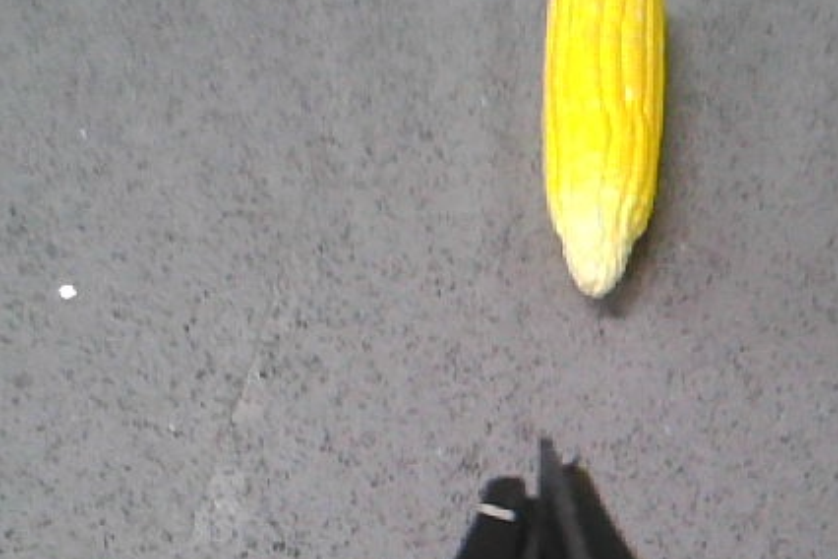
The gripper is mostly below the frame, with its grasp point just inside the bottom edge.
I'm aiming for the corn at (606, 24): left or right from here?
right

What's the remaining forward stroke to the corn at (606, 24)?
~12.1 inches

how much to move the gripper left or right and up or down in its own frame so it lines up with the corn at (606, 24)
1.1 inches right, 1.2 inches up

